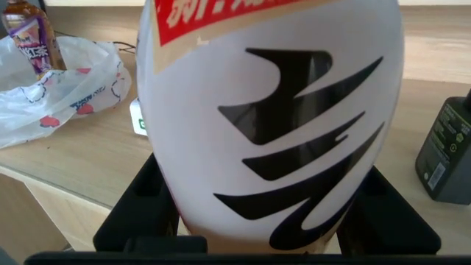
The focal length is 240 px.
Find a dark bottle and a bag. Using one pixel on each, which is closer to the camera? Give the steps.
Dark bottle: pixel (444, 158), depth ≈ 25.3 cm
Bag: pixel (72, 93), depth ≈ 38.7 cm
Comparison: 25.3 < 38.7
Answer: dark bottle
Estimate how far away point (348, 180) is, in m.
0.07
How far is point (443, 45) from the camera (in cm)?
46.6
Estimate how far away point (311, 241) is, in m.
0.08
